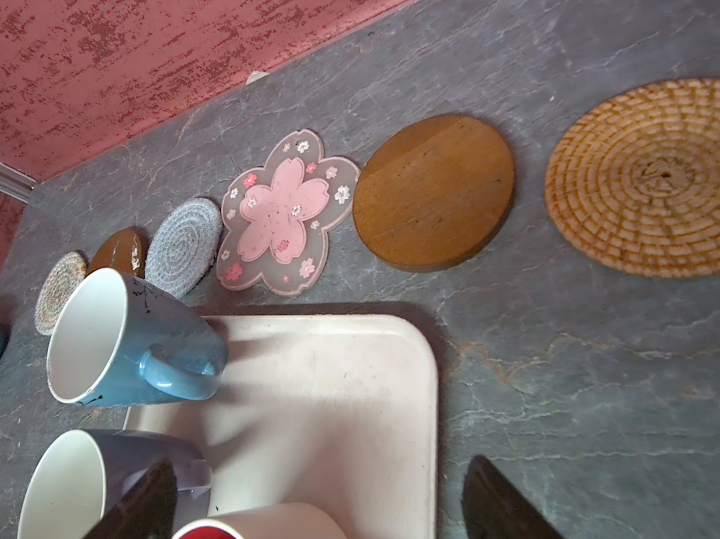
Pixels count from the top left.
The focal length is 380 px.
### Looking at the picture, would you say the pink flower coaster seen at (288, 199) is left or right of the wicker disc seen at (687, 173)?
Left

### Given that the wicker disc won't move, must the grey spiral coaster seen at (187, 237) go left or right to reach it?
Right

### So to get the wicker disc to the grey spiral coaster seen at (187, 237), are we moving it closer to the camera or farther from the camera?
Farther

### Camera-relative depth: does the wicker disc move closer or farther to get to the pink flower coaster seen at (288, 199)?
Farther

